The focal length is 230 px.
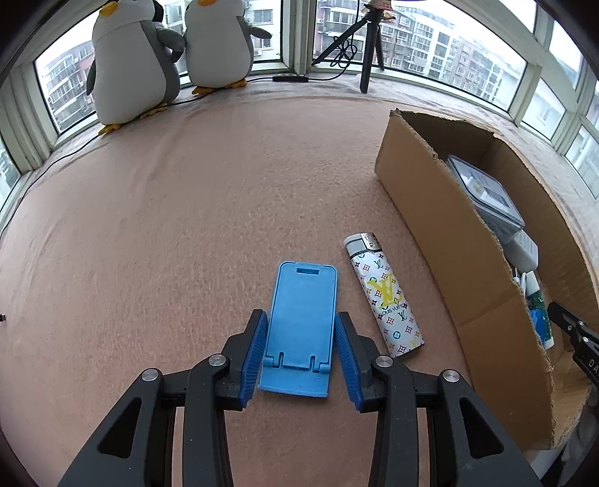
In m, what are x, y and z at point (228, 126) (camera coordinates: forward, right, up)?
(0.241, -0.089, 0.158)

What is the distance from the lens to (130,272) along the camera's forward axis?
13.8cm

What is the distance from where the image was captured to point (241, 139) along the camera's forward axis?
22.3 cm

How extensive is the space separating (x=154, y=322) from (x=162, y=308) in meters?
0.01

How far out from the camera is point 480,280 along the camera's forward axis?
9.6 centimetres

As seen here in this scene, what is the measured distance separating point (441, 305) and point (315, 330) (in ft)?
0.29

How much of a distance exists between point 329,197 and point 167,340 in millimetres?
155

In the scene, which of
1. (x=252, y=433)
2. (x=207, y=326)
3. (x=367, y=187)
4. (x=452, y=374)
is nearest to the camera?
(x=452, y=374)

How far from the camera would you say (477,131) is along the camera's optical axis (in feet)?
0.54

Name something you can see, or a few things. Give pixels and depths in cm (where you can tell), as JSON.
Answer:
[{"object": "blue phone stand", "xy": [301, 322], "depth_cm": 11.9}, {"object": "cardboard box", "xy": [442, 240], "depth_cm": 12.5}, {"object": "black tripod", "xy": [367, 45]}, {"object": "black cable", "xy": [61, 158]}, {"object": "white patterned lighter", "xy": [384, 296], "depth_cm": 12.6}]

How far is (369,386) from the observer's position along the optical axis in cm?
6.8

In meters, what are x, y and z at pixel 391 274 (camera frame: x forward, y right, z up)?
(0.134, 0.056, -0.012)

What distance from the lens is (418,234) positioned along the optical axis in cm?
15.0

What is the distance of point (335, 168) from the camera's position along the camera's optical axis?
19.9 cm

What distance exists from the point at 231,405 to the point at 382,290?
0.331ft

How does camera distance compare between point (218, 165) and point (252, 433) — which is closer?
point (252, 433)

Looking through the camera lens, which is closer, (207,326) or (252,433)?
(252,433)

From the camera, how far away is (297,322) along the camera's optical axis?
0.391 feet
